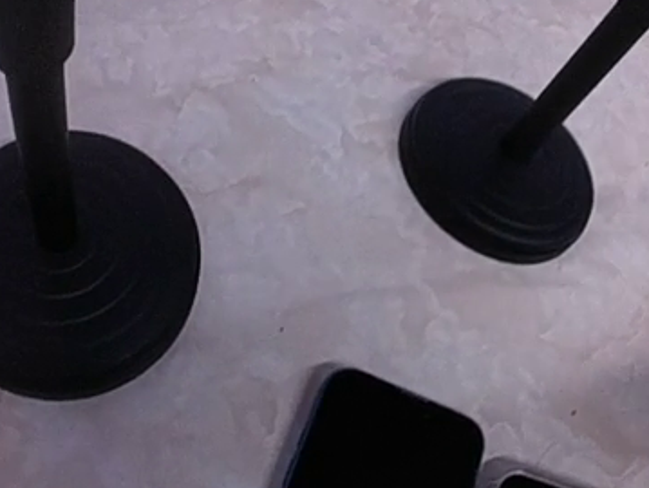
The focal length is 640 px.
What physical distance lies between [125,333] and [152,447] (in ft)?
0.139

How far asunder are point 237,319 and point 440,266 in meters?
0.099

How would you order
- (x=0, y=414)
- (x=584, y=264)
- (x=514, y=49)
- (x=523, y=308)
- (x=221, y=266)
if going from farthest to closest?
(x=514, y=49) → (x=584, y=264) → (x=523, y=308) → (x=221, y=266) → (x=0, y=414)

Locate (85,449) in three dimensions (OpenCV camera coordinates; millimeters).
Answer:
(-88, 72, 213)

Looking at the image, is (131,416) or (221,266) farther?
(221,266)

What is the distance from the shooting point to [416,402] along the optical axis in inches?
9.73

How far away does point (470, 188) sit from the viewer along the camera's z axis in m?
0.301

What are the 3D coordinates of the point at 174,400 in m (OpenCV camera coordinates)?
(-0.057, 0.058, 0.231)

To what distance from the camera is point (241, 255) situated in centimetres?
26.8

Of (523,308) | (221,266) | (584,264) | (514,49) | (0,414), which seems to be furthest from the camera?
(514,49)

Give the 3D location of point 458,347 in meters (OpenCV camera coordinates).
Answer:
(0.059, 0.046, 0.276)

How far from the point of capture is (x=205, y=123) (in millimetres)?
295

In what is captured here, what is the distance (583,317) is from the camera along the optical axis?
0.304 metres

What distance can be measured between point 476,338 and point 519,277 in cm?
4.5

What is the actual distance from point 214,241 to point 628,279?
222mm

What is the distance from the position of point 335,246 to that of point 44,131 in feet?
0.484

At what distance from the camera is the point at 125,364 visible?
222 millimetres

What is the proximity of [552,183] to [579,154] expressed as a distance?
0.125 ft

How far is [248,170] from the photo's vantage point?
290mm

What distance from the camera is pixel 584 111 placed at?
0.386 m

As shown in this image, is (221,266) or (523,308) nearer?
(221,266)

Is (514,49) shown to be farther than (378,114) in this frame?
Yes

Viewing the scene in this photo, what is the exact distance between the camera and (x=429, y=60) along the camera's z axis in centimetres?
36.2
